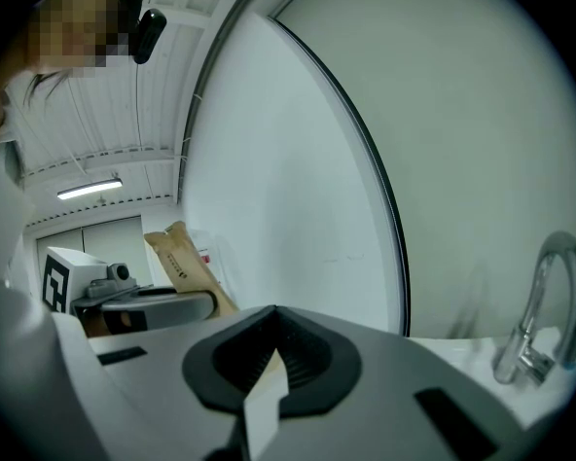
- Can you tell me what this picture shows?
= A fisheye view of a bright white room with a grey surface holding a black piece up close, a brown bag and a white box on the left, a metal faucet on the right, and part of a person at the upper left.
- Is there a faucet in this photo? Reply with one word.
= Yes
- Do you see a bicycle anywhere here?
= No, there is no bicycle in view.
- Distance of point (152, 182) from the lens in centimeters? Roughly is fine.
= 223
